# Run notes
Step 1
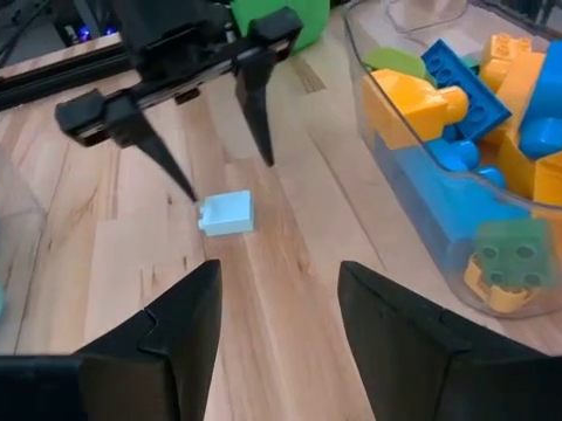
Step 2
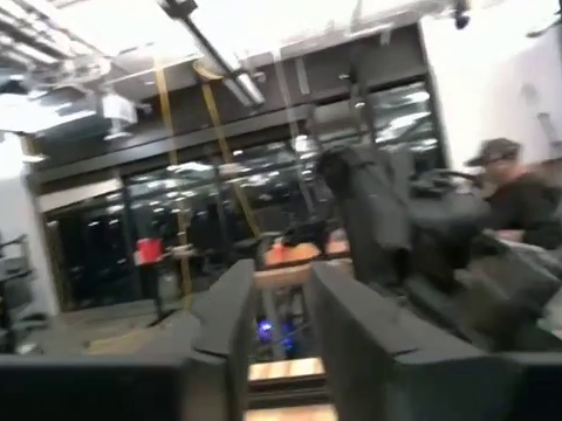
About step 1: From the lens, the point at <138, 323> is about 6.5 centimetres away.
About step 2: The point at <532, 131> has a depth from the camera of 403.6 centimetres.
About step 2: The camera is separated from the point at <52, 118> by 451.3 centimetres.
